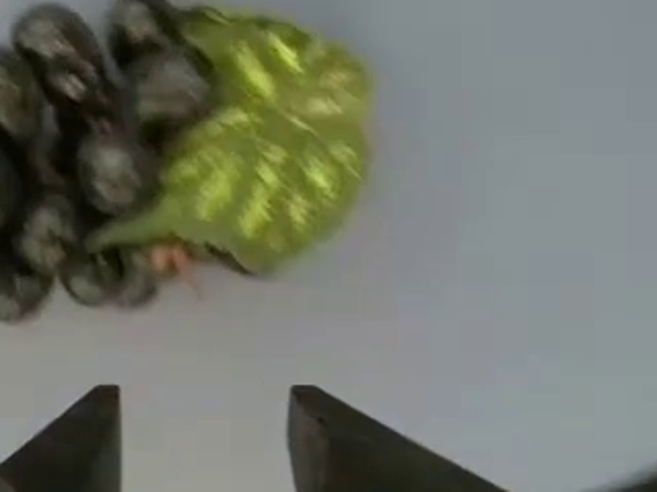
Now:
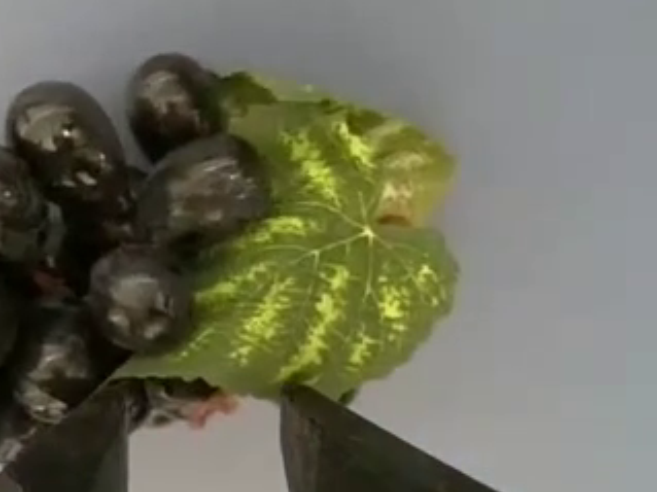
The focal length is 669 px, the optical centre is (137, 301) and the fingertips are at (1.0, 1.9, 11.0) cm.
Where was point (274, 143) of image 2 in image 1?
[223, 53]
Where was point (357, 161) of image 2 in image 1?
[289, 67]
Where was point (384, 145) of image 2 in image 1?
[315, 64]
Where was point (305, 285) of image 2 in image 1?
[251, 162]
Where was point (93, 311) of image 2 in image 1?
[80, 182]
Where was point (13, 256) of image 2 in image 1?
[17, 133]
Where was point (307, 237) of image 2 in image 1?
[251, 127]
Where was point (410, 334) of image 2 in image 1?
[340, 201]
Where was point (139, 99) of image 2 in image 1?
[116, 25]
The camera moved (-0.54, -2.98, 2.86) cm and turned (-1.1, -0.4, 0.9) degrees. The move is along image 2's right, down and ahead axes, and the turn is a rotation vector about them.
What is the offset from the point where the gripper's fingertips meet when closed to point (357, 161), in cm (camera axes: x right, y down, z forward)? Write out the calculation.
Same point in image 1: (289, 67)
Lens distortion: small
Corrected for the turn = (289, 67) rotated by (1.1, 0.4, -0.9) degrees = (291, 50)
Shift in y = 50 - 161 = -111 px
Pixels from centre = 50 - 301 = -251 px
Depth = (focal length × move down - pixels from centre × move ahead) / shift = (669 × (-2.98) - (-251) × 2.86) / (-111) = (-1993.62 - (-717.86)) / (-111) = -1275.76 / (-111) = 11.5 cm
Right of the camera = (x - centre x) × depth / focal length = (357 - 137) × 11.5 / 669 = 3.8 cm
Down from the camera = (y - centre y) × depth / focal length = (161 - 301) × 11.5 / 669 = -2.4 cm
Offset = (right, down, depth) - fingertips = (3.8, -2.4, 11.5) - (1.0, 1.9, 11.0) = (2.8, -4.3, 0.5) cm
Between the fingers? no
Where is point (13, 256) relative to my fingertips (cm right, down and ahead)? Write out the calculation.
Same point in image 1: (17, 133)
Lens distortion: small
Corrected for the turn = (17, 133) rotated by (1.1, 0.4, -0.9) degrees = (18, 121)
Shift in y = 121 - 256 = -135 px
Pixels from centre = 121 - 301 = -180 px
Depth = (focal length × move down - pixels from centre × move ahead) / shift = (669 × (-2.98) - (-180) × 2.86) / (-135) = (-1993.62 - (-514.8)) / (-135) = -1478.82 / (-135) = 11.0 cm
Right of the camera = (x - centre x) × depth / focal length = (13 - 137) × 11.0 / 669 = -2.0 cm
Down from the camera = (y - centre y) × depth / focal length = (256 - 301) × 11.0 / 669 = -0.7 cm
Offset = (right, down, depth) - fingertips = (-2.0, -0.7, 11.0) - (1.0, 1.9, 11.0) = (-3.0, -2.6, 0.0) cm
Between the fingers? no
